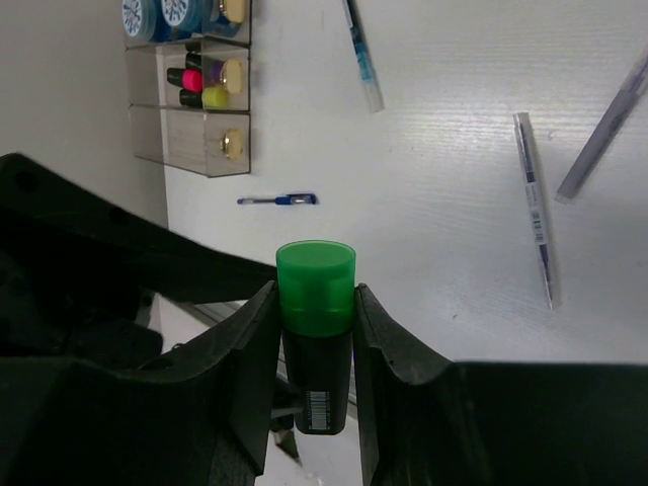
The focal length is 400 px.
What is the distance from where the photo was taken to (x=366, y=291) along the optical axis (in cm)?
13.2

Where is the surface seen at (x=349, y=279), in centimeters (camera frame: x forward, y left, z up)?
(13.1, -0.6, -1.3)

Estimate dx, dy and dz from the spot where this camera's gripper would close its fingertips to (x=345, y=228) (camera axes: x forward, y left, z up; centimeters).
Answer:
(29.2, -2.0, 3.2)

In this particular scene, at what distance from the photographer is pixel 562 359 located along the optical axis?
315 millimetres

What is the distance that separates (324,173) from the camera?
44.7cm

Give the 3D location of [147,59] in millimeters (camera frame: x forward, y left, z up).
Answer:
(646, 305, 297)

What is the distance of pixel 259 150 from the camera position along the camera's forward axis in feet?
1.683

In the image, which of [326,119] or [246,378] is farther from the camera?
[326,119]

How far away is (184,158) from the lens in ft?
2.105

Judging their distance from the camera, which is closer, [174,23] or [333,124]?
[333,124]

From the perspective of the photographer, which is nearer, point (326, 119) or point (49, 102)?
point (326, 119)

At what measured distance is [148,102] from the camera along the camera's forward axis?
2.167ft

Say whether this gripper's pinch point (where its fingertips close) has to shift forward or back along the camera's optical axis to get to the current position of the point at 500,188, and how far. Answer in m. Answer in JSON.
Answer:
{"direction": "forward", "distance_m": 0.172}

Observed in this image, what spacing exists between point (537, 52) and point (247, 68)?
335mm

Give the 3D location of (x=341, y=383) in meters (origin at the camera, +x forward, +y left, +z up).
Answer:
(0.161, -0.004, -0.058)

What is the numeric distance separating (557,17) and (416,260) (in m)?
0.222

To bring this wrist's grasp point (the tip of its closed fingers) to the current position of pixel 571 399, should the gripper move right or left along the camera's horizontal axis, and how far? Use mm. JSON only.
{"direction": "right", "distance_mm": 25}

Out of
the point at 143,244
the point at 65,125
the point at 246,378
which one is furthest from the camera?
the point at 65,125

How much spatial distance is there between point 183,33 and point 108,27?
0.175 meters

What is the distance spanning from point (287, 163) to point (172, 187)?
30.2 cm

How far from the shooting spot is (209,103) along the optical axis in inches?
18.47

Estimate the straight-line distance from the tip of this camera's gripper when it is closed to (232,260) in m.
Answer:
0.041

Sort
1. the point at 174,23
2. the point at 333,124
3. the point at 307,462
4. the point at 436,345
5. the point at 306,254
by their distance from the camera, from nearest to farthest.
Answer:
the point at 306,254
the point at 436,345
the point at 333,124
the point at 174,23
the point at 307,462

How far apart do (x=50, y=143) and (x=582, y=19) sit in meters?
0.691

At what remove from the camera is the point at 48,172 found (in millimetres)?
144

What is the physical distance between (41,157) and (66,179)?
578mm

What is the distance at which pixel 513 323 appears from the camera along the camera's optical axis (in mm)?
335
